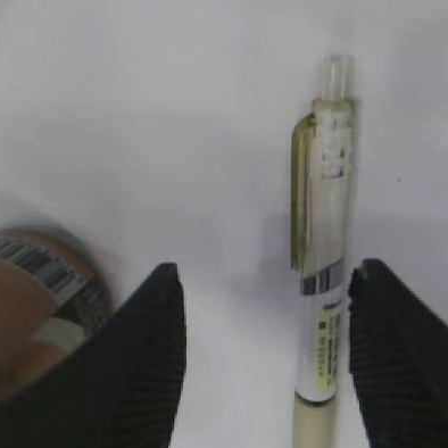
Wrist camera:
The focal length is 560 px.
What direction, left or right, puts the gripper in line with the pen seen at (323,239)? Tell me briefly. The pen seen at (323,239) lies to the gripper's right.
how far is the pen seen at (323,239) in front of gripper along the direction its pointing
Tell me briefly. Along the tool axis, the pen seen at (323,239) sits beyond the tool tip by 23mm.
